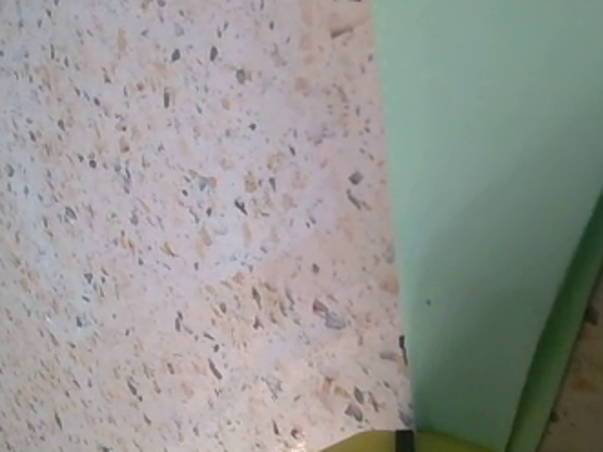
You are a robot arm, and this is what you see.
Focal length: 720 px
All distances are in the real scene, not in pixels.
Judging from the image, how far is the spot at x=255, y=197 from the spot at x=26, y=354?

14 cm

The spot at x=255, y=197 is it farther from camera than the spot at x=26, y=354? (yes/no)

no

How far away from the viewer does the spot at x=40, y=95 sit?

15 cm

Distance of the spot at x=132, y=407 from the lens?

17 cm

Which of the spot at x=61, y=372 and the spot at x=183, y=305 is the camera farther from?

the spot at x=61, y=372

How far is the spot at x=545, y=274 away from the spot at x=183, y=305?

8 cm

